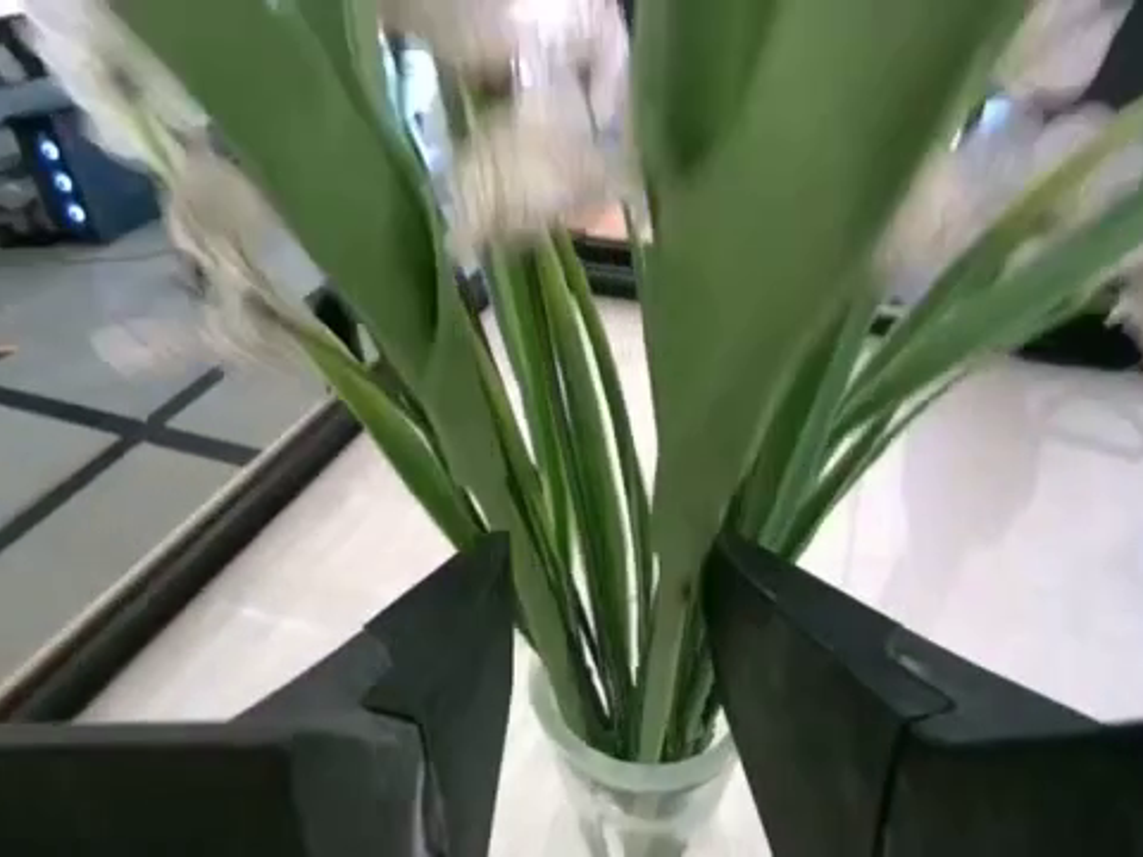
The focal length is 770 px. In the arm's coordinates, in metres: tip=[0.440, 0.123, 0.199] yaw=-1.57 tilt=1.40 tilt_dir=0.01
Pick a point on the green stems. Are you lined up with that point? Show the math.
Green stems: pixel (586, 477)
Where the gripper would land if it went straight down: (607, 569)
Error right in the picture ≈ -0.002 m
Error up in the picture ≈ 0.015 m
Picture right, in the arm's axes = (cos(yaw), sin(yaw)) = (cos(-1.57), sin(-1.57)) = (0.001, -1.000)
Picture up, in the arm's axes = (-sin(yaw), cos(yaw)) = (1.000, 0.001)
Move = error right * picture right + error up * picture up = -0.002 * (0.001, -1.000) + 0.015 * (1.000, 0.001) = (0.015, 0.002) m
Target = tip + move = (0.440, 0.123) + (0.015, 0.002) = (0.455, 0.125) m
Distance to move = sqrt(0.015^2 + 0.002^2) = 0.015 m
Lined up (within 0.02 m)? 0.015 < 0.02, so yes
